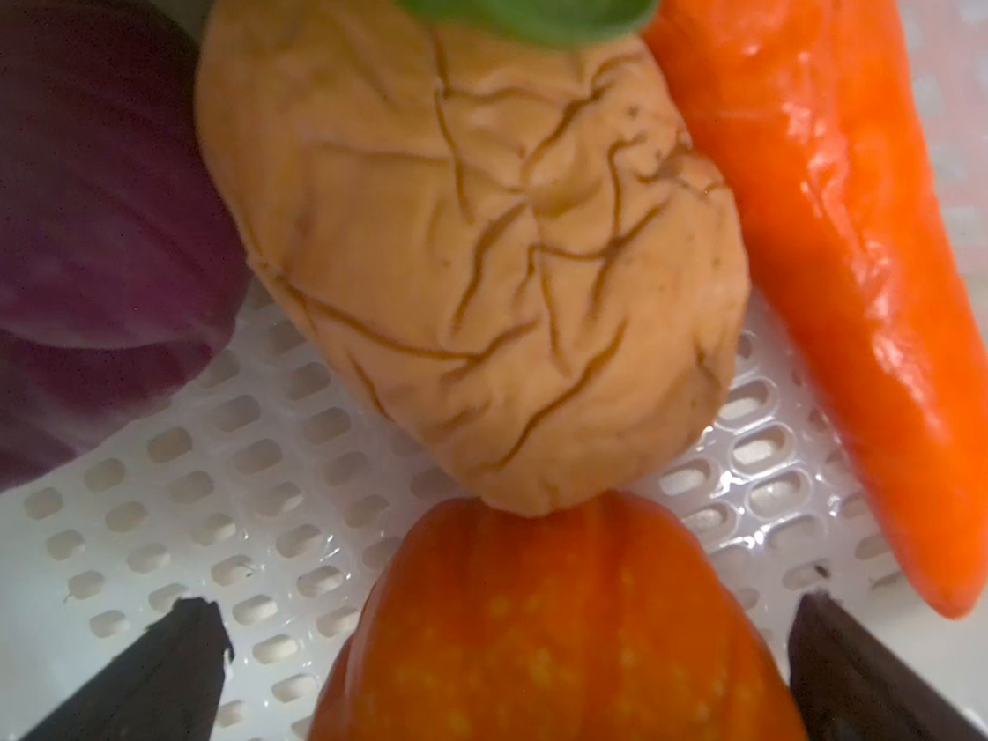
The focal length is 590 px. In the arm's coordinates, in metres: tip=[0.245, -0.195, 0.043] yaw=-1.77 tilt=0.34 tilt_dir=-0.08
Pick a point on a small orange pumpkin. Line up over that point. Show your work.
Small orange pumpkin: pixel (557, 692)
Spot straight below the gripper: (493, 640)
Offset right in the image ≈ 0.008 m
Offset up in the image ≈ 0.011 m, ignoring height (the point only appears below the landing spot because of the viewpoint)
Image right, in the arm's axes = (cos(yaw), sin(yaw)) = (cos(-1.77), sin(-1.77)) = (-0.198, -0.980)
Image up, in the arm's axes = (-sin(yaw), cos(yaw)) = (0.980, -0.198)
Move = offset right × image right + offset up × image up = 0.008 × (-0.198, -0.980) + 0.011 × (0.980, -0.198) = (0.009, -0.010) m
Goal = tip + move = (0.245, -0.195) + (0.009, -0.010) = (0.254, -0.205) m
Distance to move = √(0.009² + (-0.010)²) = 0.013 m
Already lined up (within 0.02 m)? 0.013 < 0.02, so yes
